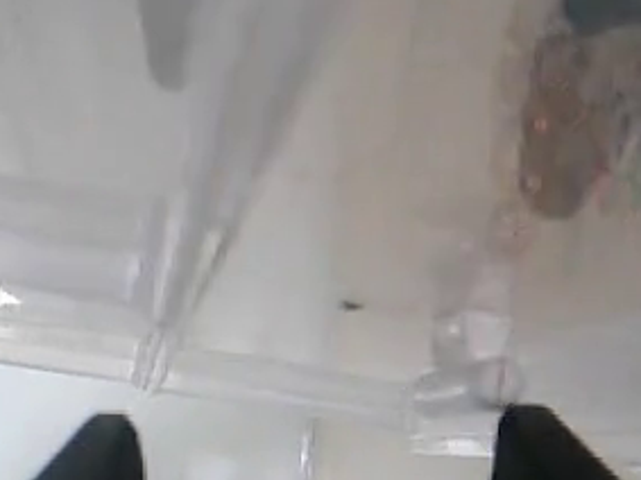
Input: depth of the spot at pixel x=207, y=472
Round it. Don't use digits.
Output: eighty-eight centimetres
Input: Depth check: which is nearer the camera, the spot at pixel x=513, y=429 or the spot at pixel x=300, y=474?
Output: the spot at pixel x=513, y=429
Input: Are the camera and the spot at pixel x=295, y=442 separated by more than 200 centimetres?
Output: no
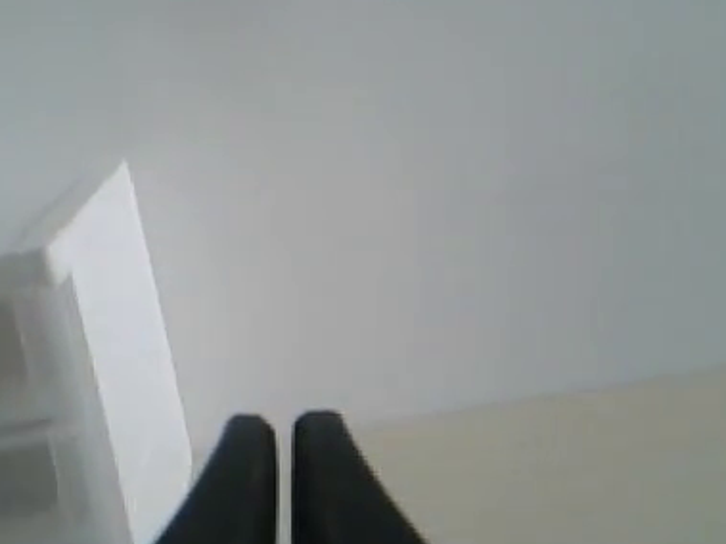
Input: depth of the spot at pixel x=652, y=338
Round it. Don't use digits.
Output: seventy-five centimetres
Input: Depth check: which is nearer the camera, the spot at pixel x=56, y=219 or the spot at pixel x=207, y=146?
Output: the spot at pixel x=56, y=219
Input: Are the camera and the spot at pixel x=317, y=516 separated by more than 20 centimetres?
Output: no
